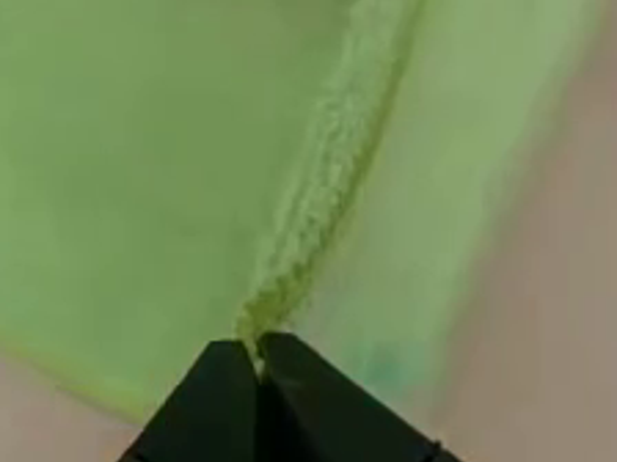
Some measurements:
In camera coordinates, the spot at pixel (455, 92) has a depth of 23 centimeters.
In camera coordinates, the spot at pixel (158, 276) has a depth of 21 centimeters.
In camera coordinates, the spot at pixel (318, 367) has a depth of 10 centimeters.
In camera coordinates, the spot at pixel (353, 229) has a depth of 22 centimeters.
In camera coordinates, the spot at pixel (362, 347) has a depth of 21 centimeters.
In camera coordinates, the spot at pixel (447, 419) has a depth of 21 centimeters.
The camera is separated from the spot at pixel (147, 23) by 22 centimeters.
